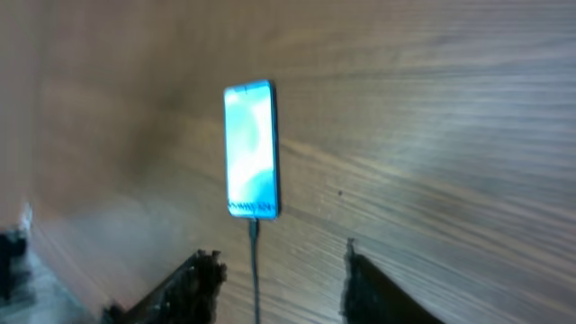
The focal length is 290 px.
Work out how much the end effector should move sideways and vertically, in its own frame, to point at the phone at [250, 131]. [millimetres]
Left: 44 millimetres and down: 45 millimetres
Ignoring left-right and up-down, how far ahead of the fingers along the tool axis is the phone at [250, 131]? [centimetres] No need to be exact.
27 centimetres
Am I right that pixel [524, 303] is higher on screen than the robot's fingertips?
No
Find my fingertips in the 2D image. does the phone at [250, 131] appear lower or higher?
Higher
